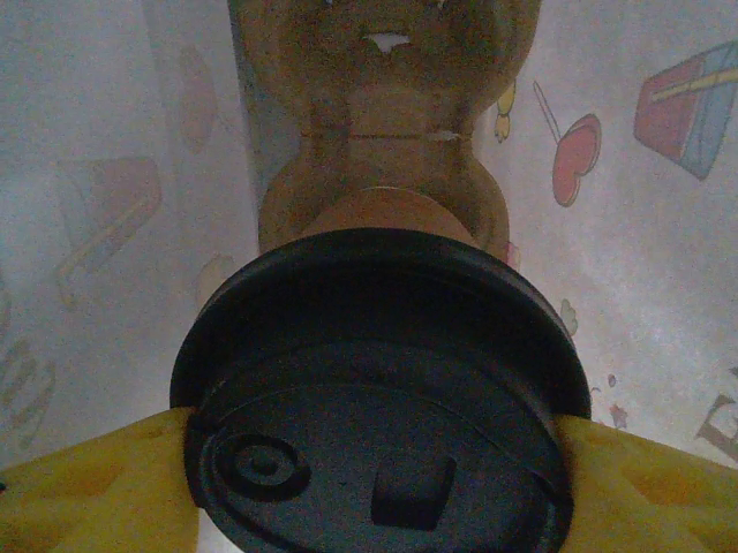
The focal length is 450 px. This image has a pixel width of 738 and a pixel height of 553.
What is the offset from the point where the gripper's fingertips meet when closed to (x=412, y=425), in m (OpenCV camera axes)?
(0.006, -0.010, -0.021)

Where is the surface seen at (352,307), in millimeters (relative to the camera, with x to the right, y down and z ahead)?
(-3, 5, 74)

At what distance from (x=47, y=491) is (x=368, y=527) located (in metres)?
0.05

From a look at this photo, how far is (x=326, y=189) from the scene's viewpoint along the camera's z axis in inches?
7.38

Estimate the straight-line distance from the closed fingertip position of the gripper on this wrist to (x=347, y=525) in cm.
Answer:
1.7

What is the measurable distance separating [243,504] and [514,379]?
0.06 m

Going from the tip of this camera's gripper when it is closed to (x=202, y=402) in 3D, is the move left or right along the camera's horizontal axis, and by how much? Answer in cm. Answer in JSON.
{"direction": "left", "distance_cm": 3.1}

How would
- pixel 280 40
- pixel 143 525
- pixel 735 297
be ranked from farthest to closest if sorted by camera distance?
pixel 280 40 > pixel 735 297 > pixel 143 525

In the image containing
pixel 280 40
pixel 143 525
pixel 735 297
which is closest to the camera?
pixel 143 525

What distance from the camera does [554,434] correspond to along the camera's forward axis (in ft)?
0.24

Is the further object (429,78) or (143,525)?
(429,78)

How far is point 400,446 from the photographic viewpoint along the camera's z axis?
0.246 feet

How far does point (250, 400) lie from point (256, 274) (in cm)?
2.2

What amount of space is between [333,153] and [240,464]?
0.14 metres

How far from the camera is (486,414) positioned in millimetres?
69

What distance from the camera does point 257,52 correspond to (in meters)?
0.17

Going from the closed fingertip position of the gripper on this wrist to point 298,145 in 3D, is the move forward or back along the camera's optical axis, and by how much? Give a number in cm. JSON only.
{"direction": "forward", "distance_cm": 9.5}

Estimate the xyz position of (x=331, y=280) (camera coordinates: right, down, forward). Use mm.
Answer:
(-7, 1, 79)

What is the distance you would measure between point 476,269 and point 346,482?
0.147 feet

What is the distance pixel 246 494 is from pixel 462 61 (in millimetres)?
172

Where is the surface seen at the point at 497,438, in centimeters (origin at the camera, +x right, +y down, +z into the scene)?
(2.0, 2.6, 7.0)

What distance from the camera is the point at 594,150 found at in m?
0.13

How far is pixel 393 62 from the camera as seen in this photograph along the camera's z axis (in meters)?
0.18

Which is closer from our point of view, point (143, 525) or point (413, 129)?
point (143, 525)

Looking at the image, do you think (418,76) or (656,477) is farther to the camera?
(418,76)

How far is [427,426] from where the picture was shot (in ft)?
0.23

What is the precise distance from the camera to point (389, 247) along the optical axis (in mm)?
78
